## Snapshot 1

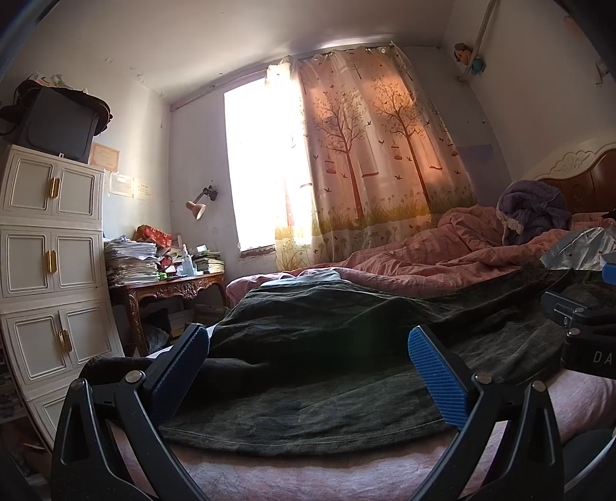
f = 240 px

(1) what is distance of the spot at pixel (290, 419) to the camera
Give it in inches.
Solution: 9.0 inches
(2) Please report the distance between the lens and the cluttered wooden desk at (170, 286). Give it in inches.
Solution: 43.9 inches
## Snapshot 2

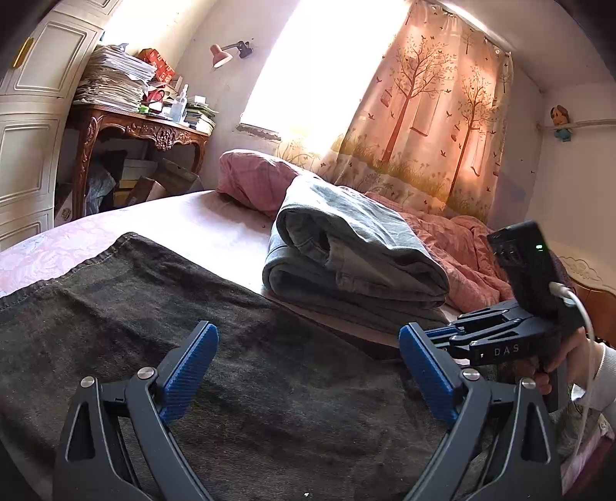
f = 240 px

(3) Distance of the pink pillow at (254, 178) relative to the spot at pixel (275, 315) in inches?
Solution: 18.5 inches
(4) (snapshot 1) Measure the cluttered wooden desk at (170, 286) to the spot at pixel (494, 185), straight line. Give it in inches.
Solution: 90.8 inches
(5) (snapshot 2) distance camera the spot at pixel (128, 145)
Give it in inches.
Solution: 34.8 inches
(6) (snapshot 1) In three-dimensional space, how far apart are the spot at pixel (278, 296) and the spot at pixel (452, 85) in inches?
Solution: 88.2 inches
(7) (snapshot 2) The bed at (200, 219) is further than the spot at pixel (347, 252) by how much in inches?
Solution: 6.9 inches
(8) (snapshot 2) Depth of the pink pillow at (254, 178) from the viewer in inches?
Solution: 22.6 inches
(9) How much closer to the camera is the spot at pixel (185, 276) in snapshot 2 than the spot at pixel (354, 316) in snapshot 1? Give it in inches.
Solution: 8.4 inches
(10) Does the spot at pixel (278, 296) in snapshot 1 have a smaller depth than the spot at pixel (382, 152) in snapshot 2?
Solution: yes
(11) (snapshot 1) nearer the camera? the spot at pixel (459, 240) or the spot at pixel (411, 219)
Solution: the spot at pixel (459, 240)
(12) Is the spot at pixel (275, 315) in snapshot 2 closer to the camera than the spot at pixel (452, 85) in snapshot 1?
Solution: yes
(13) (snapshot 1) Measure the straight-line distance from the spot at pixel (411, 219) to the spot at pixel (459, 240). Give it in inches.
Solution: 20.5 inches
